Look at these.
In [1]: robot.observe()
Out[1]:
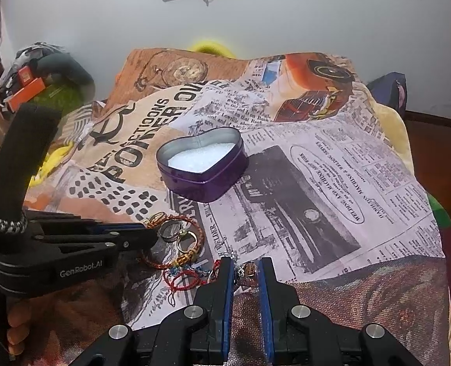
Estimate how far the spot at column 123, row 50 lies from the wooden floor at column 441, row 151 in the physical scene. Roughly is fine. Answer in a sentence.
The spot at column 123, row 50 lies at a distance from the wooden floor at column 441, row 151 of about 2220 mm.

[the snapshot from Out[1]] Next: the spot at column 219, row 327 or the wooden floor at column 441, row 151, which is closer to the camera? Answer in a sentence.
The nearer to the camera, of the spot at column 219, row 327 and the wooden floor at column 441, row 151, is the spot at column 219, row 327.

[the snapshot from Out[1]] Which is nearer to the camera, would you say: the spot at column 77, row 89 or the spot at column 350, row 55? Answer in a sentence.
For the spot at column 77, row 89 versus the spot at column 350, row 55, closer to the camera is the spot at column 350, row 55.

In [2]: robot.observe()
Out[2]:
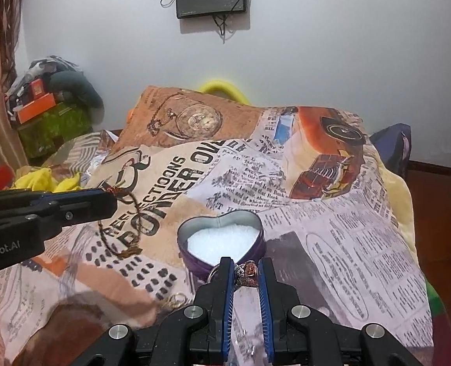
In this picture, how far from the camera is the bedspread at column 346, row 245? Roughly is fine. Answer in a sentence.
From where the picture was taken, the bedspread at column 346, row 245 is about 265 mm away.

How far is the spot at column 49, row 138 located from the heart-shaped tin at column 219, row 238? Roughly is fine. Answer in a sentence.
Taking depth into account, the spot at column 49, row 138 and the heart-shaped tin at column 219, row 238 are 1592 mm apart.

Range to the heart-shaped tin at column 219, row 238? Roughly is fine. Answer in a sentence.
The camera depth at the heart-shaped tin at column 219, row 238 is 277 mm.

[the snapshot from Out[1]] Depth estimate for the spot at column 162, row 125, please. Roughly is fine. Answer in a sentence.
The spot at column 162, row 125 lies at roughly 367 mm from the camera.

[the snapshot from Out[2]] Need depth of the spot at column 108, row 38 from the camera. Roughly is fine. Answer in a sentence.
The range from the camera to the spot at column 108, row 38 is 1296 mm.

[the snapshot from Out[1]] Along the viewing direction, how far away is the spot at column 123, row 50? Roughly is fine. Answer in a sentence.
The spot at column 123, row 50 appears at a camera distance of 1348 mm.

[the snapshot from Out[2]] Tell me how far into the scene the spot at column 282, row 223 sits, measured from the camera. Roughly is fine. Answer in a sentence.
The range from the camera to the spot at column 282, row 223 is 314 mm.

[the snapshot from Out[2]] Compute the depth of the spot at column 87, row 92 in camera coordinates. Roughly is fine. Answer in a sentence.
Relative to the camera, the spot at column 87, row 92 sits at a depth of 1430 mm.

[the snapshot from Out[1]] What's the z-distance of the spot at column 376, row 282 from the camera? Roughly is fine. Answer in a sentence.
The photo places the spot at column 376, row 282 at a depth of 137 mm.

